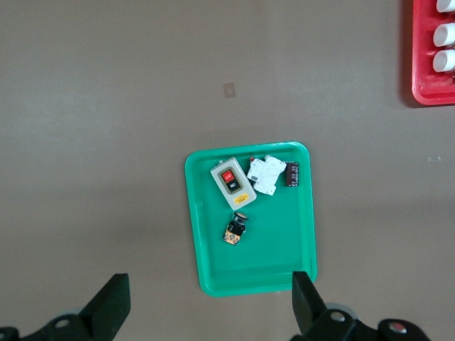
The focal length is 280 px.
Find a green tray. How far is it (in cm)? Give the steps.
Location: (277, 245)
Endpoints: (245, 146), (260, 292)
Span in the image = sqrt((260 - 245)**2 + (292 - 146)**2) = 147 px
Actual span ~ 32.8 cm
Depth = focal length * actual span / span in the image = 280 * 32.8 / 147 = 62.5 cm
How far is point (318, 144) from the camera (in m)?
0.597
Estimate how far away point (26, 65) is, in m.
0.573
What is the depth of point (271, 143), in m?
0.583
